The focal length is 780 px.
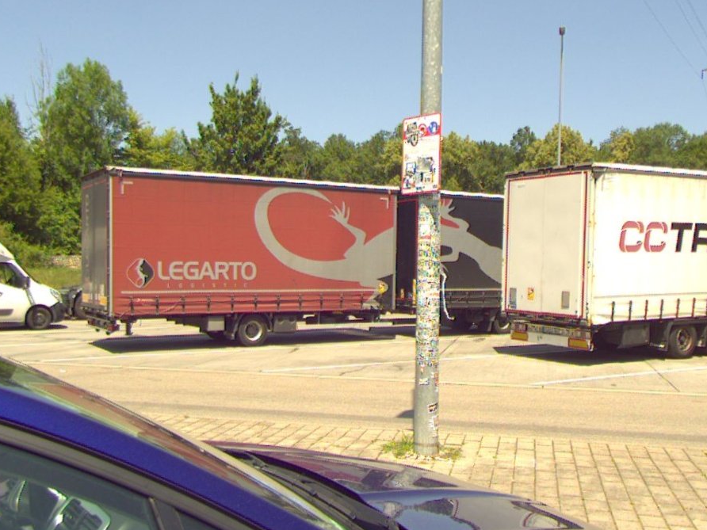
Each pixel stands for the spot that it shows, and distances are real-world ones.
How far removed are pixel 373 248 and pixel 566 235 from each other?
6.03 m

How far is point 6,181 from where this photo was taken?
36247 millimetres

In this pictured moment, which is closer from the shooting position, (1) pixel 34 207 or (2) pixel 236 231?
(2) pixel 236 231

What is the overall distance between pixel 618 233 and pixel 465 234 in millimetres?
6581

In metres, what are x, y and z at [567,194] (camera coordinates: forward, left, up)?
(16.34, -4.39, 1.39)

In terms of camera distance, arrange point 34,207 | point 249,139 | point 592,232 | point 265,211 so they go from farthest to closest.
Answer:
point 249,139 > point 34,207 > point 265,211 > point 592,232

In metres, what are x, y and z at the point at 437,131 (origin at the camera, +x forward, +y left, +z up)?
(6.56, -0.69, 1.05)

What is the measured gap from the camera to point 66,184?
40.9 meters

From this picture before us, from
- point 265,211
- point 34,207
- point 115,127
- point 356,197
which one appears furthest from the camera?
point 115,127

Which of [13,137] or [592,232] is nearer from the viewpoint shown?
[592,232]

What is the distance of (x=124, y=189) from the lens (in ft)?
56.8

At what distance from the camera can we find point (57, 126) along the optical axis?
41853 millimetres

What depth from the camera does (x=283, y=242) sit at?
64.0 ft

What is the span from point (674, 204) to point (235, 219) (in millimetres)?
9949

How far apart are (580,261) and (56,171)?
35.2 m

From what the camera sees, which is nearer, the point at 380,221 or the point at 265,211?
the point at 265,211

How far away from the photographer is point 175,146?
148 ft

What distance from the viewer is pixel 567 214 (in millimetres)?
16307

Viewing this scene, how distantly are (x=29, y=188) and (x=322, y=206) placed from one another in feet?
74.2

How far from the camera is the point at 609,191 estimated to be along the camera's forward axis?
1641 cm

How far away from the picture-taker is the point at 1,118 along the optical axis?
43316mm

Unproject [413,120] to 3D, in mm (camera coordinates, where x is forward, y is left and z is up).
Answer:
(6614, -491, 1162)

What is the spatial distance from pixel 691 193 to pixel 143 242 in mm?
12314
